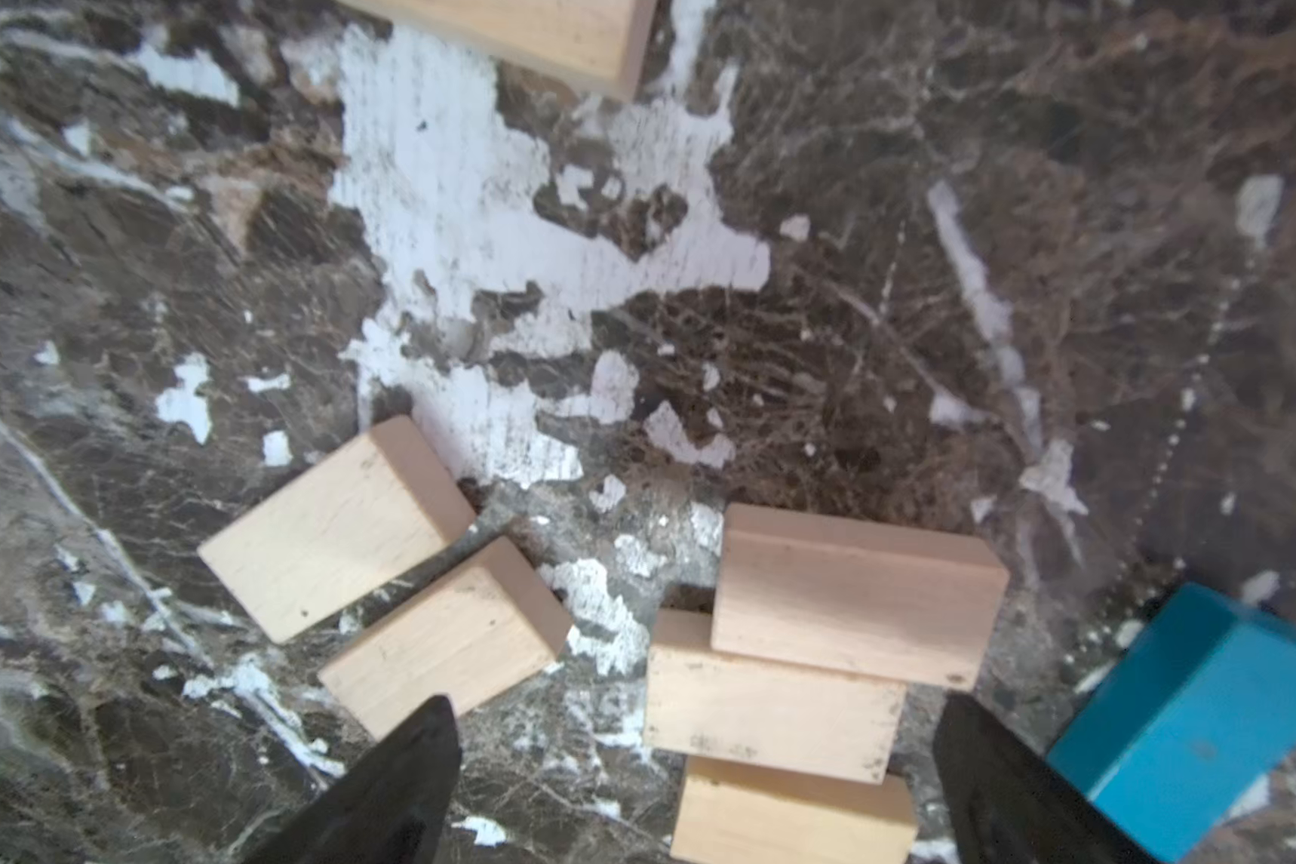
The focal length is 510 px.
(1) How big is the tan block seen at (376, 508) along its longest side? [cm] Use a full sentence.
Solution: Measured end to end, the tan block seen at (376, 508) is approximately 6.1 cm.
(2) depth from camera for the teal rectangular block seen at (1221, 685)
[cm] Use a full sentence.
Solution: Relative to the camera, the teal rectangular block seen at (1221, 685) sits at a depth of 10.7 cm.
(3) Straight-line distance, the tan block seen at (376, 508) to the teal rectangular block seen at (1221, 685)? [cm] Use a full sentence.
Solution: The actual distance between the tan block seen at (376, 508) and the teal rectangular block seen at (1221, 685) is close to 18.6 cm.
